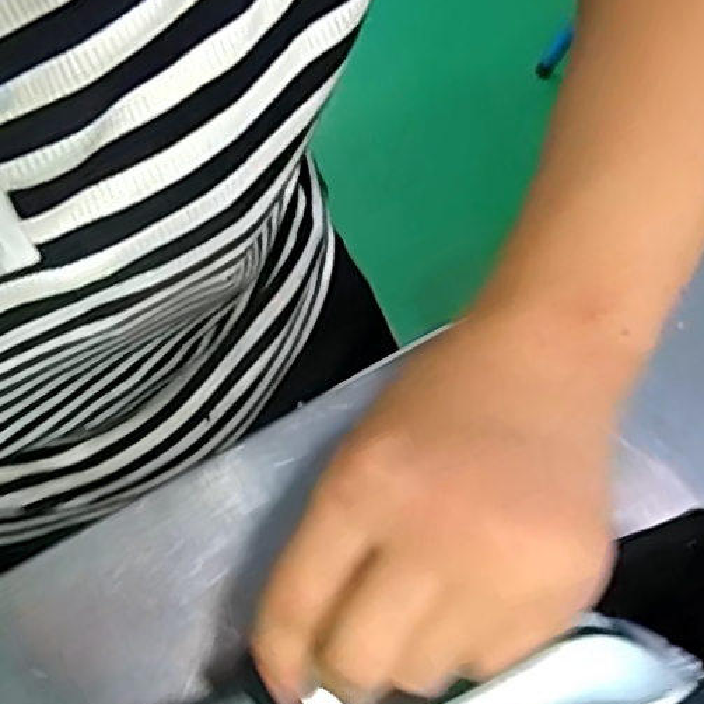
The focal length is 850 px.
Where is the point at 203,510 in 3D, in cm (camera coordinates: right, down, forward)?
(-7.2, 7.7, 40.1)

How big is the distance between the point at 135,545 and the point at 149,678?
0.212ft

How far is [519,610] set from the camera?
225 millimetres

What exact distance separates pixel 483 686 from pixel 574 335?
106 millimetres

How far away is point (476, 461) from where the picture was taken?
0.776 ft

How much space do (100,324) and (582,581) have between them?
0.486ft

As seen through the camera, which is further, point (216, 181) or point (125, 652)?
point (125, 652)

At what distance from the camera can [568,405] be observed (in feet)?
0.85

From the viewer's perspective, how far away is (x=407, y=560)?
0.23 metres

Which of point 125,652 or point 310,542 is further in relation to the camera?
point 125,652

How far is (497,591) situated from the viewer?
223 millimetres

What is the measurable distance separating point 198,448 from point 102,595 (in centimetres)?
8.4

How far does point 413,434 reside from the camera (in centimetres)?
23.8

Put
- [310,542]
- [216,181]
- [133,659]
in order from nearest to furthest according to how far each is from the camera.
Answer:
[216,181] → [310,542] → [133,659]

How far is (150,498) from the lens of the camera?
41.2cm

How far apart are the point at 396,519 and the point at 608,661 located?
66 millimetres

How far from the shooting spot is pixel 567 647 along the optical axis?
22.8 centimetres

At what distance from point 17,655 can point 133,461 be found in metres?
0.10

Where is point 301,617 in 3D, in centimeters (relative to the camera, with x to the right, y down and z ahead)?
(-1.4, 7.5, 23.4)

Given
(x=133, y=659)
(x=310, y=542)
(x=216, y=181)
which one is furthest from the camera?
(x=133, y=659)

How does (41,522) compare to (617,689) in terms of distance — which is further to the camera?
(41,522)

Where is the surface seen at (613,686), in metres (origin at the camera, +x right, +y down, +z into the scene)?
(0.069, 0.090, 0.232)

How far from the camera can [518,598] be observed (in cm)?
22.4
